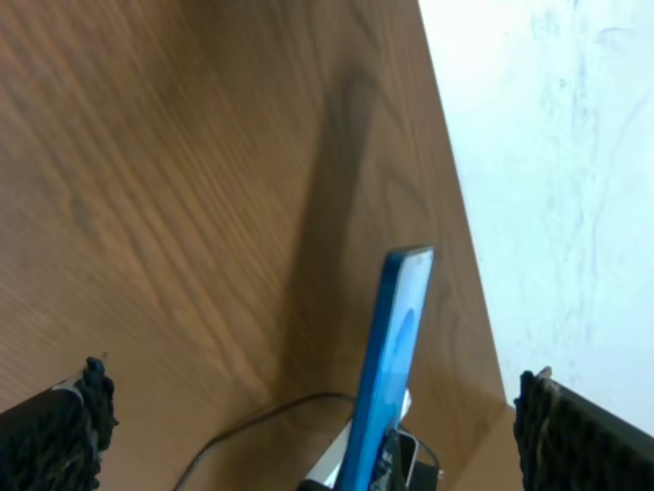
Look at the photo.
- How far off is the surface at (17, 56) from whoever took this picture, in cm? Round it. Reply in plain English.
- The camera is 23 centimeters from the surface at (17, 56).
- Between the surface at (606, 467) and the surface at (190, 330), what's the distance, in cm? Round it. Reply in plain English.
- Best guess: 32 centimeters.
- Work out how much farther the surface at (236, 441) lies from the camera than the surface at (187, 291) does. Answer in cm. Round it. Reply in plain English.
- About 8 centimeters.
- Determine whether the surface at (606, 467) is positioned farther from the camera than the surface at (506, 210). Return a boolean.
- false
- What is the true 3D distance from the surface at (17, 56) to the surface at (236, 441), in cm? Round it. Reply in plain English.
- I get 35 centimeters.
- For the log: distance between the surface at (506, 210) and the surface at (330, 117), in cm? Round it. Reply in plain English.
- That's roughly 27 centimeters.
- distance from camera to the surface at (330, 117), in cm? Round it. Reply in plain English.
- I'd say 38 centimeters.
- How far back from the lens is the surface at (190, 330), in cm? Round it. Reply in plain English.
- 35 centimeters.
